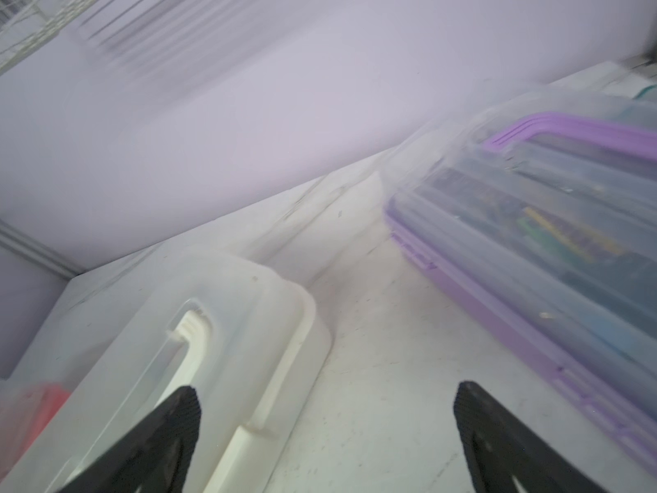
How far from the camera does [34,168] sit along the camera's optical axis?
49.8cm

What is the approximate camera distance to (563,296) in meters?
0.152

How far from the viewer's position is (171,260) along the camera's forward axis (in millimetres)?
552

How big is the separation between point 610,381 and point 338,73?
1.390 ft

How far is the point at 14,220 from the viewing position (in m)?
0.580

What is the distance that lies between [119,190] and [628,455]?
0.741 metres

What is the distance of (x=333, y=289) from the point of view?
35.4 centimetres

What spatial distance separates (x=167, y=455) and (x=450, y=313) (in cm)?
26.3

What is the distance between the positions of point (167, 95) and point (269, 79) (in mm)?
161

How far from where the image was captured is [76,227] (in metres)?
0.599

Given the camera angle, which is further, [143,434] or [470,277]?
[470,277]

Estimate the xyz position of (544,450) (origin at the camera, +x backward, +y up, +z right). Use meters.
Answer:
(-0.066, -0.045, 0.051)

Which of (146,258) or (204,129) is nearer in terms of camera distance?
(204,129)

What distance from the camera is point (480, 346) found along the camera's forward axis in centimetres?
25.3

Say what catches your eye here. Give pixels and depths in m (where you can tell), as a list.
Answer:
- purple toolbox (573,255): 0.153 m
- white toolbox (191,342)

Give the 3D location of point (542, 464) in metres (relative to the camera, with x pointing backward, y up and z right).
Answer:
(-0.062, -0.045, 0.047)

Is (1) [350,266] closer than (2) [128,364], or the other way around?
(2) [128,364]

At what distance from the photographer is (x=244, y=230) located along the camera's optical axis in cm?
51.0
